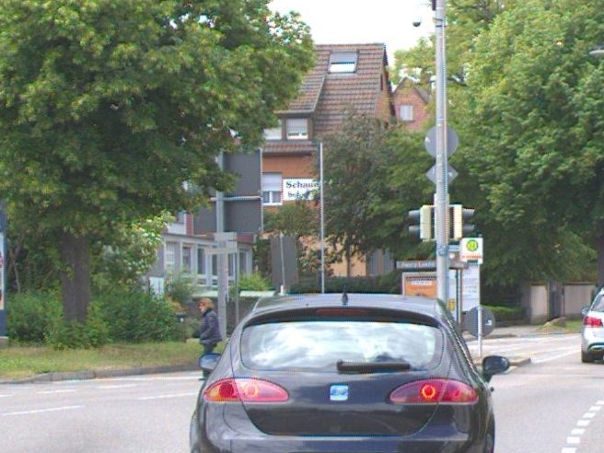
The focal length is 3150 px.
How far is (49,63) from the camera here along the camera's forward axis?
6532 centimetres

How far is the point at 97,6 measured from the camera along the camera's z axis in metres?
64.5

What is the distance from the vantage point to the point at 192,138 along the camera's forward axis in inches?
2640

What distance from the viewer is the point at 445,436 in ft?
55.6

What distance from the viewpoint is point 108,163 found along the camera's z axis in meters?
66.0

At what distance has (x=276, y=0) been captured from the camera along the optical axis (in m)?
70.3

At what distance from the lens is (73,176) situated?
216 feet

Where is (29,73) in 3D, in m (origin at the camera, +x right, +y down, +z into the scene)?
(-5.57, -3.12, 64.97)

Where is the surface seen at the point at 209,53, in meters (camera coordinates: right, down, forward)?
(-1.91, -3.54, 65.39)

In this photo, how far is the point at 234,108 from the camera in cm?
6678

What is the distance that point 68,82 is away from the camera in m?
64.7
